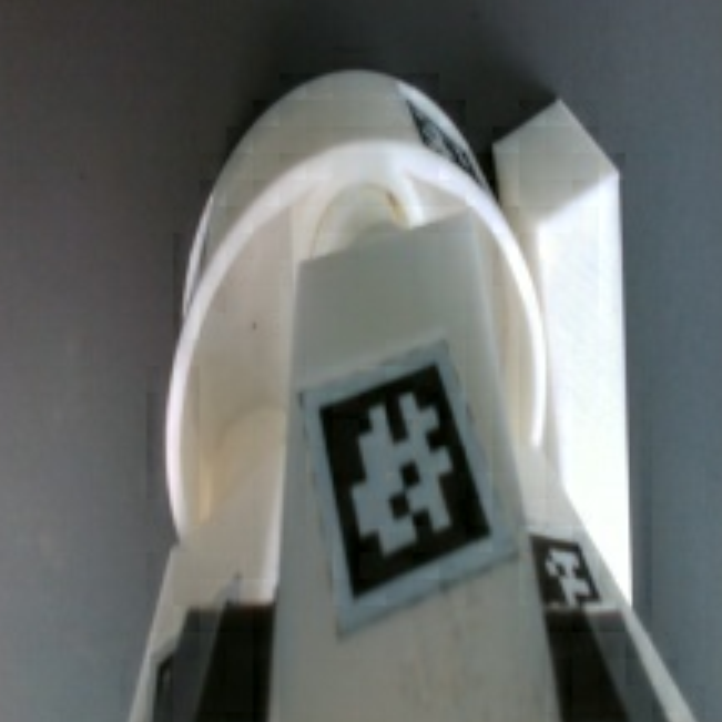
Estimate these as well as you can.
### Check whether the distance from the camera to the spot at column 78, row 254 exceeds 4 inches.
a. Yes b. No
a.

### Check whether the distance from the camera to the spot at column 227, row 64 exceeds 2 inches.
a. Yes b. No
a.

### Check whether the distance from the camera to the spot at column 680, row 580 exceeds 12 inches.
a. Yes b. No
b.

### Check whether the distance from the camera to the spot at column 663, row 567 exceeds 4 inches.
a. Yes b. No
a.

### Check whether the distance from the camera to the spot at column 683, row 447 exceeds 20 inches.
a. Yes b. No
b.

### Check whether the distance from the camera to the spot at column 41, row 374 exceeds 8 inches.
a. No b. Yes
a.

